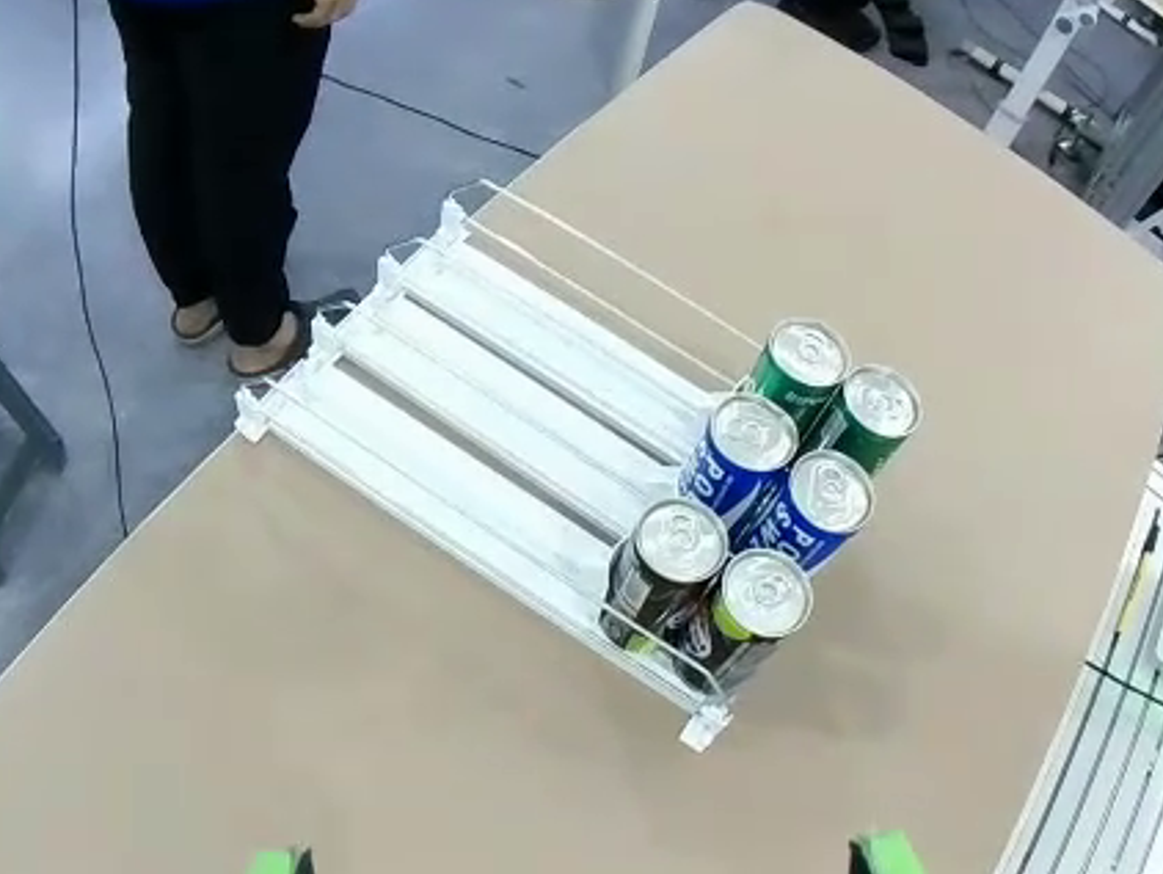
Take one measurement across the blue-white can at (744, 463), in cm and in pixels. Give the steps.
Physical size ≈ 4.8 cm
Edge pixels: (704, 437), (775, 484)
Size in pixels = √((775 - 704)² + (484 - 437)²) = 85 px
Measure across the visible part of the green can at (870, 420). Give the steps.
Physical size ≈ 5.0 cm
Edge pixels: (834, 399), (906, 440)
Size in pixels = √((906 - 834)² + (440 - 399)²) = 83 px
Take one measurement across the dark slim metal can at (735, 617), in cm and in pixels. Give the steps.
Physical size ≈ 4.6 cm
Edge pixels: (711, 593), (769, 651)
Size in pixels = √((769 - 711)² + (651 - 593)²) = 82 px
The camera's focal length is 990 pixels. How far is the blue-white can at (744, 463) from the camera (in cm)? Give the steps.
Depth = focal length · physical size / size in pixels = 990 · 4.8 / 85 = 55.9 cm
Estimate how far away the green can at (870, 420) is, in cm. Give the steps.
Depth = focal length · physical size / size in pixels = 990 · 5.0 / 83 = 59.6 cm
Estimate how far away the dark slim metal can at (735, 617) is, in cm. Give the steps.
Depth = focal length · physical size / size in pixels = 990 · 4.6 / 82 = 55.5 cm
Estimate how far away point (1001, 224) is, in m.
0.888
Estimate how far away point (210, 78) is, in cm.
107.5
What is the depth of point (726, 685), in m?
0.593
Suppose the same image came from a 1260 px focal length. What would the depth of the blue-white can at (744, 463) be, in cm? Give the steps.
Depth = focal length · physical size / size in pixels = 1260 · 4.8 / 85 = 71.2 cm
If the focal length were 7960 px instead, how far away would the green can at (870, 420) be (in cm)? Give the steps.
Depth = focal length · physical size / size in pixels = 7960 · 5.0 / 83 = 479.5 cm
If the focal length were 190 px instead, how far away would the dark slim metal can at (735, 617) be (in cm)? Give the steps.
Depth = focal length · physical size / size in pixels = 190 · 4.6 / 82 = 10.7 cm
